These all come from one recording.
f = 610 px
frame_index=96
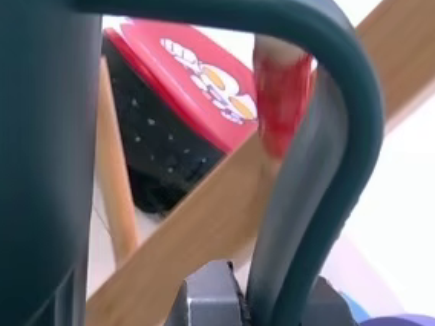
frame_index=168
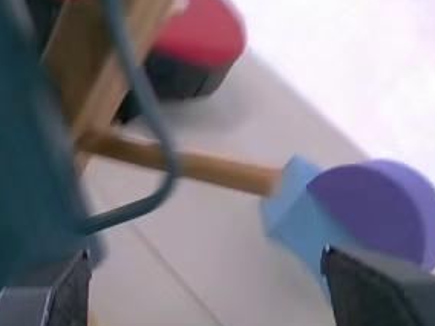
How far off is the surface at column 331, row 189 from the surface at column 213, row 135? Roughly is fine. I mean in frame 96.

39 cm

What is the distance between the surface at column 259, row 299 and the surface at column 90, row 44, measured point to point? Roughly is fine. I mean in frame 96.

4 cm

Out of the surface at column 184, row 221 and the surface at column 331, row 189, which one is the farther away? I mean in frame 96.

the surface at column 184, row 221

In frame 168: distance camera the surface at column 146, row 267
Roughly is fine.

37 cm

